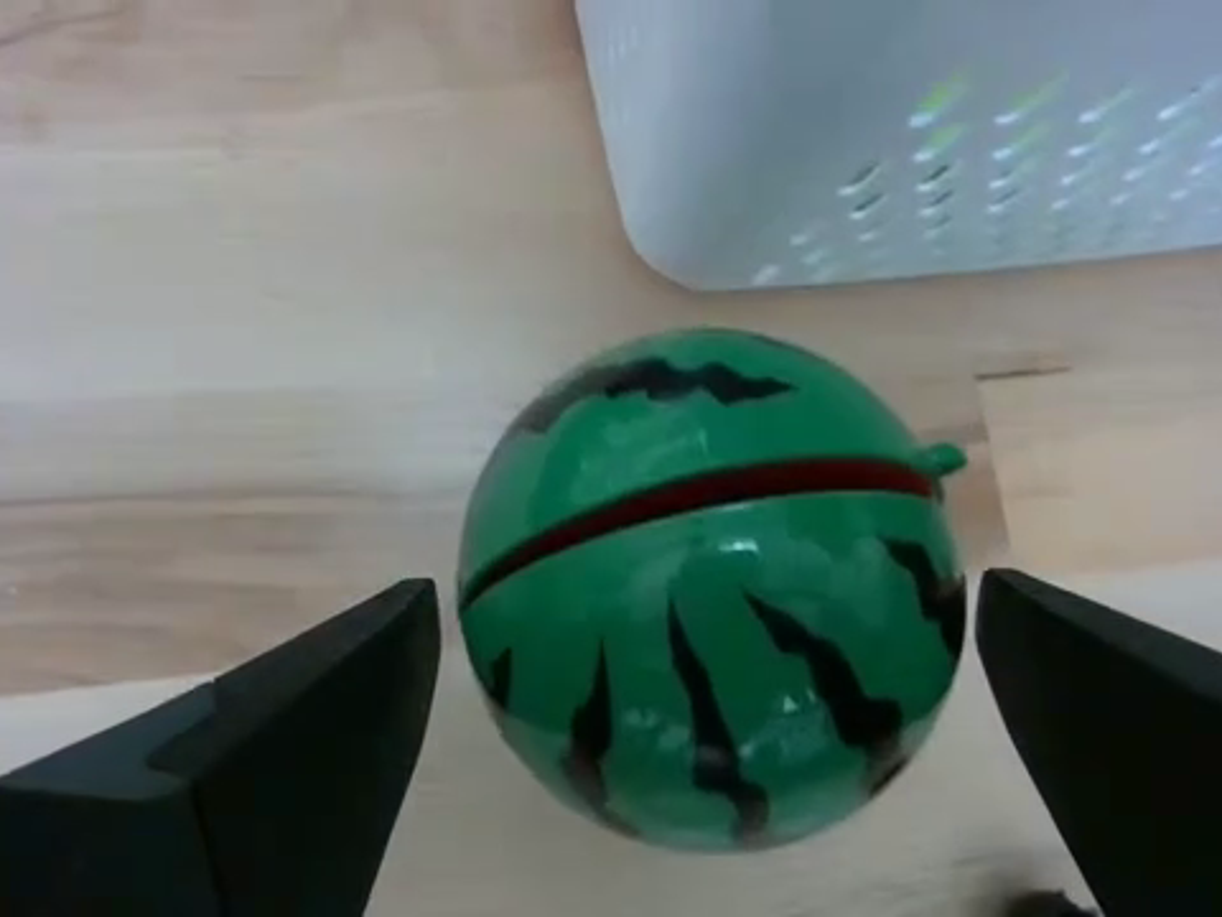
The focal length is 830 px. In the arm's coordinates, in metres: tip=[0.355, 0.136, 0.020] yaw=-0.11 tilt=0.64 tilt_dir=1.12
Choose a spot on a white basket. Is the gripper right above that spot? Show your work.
White basket: pixel (856, 138)
Going straight down, the gripper lands at: (705, 610)
Gap right in the image ≈ 0.008 m
Gap up in the image ≈ 0.049 m
Image right, in the arm's axes = (cos(yaw), sin(yaw)) = (cos(-0.11), sin(-0.11)) = (0.994, -0.110)
Image up, in the arm's axes = (-sin(yaw), cos(yaw)) = (0.110, 0.994)
Move = gap right · image right + gap up · image up = 0.008 · (0.994, -0.110) + 0.049 · (0.110, 0.994) = (0.013, 0.048) m
Goal = tip + move = (0.355, 0.136) + (0.013, 0.048) = (0.368, 0.184) m
Length of the move = √(0.013² + 0.048²) = 0.050 m
Lined up (within 0.02 m)? 0.050 ≥ 0.02, so no
